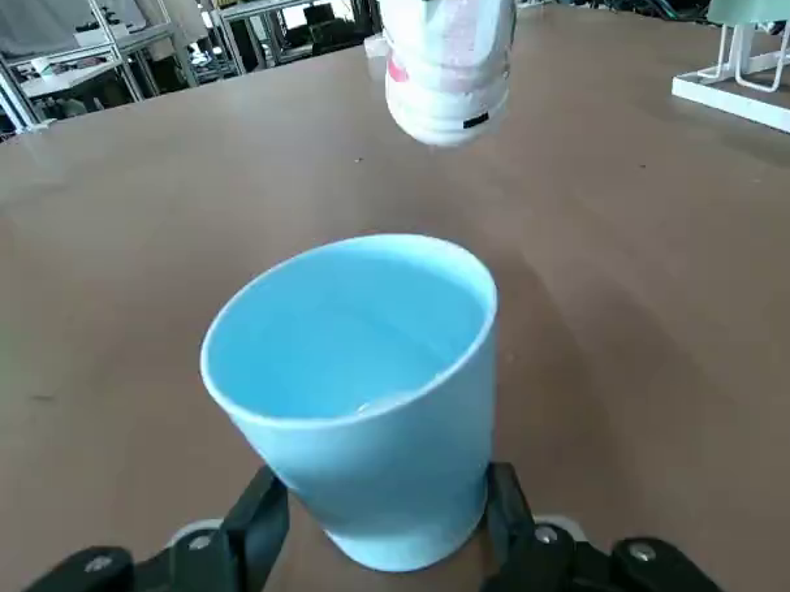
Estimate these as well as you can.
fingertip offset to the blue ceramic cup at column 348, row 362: Left by 0.02m, then up by 0.03m, then forward by 0.03m.
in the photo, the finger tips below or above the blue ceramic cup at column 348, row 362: Below.
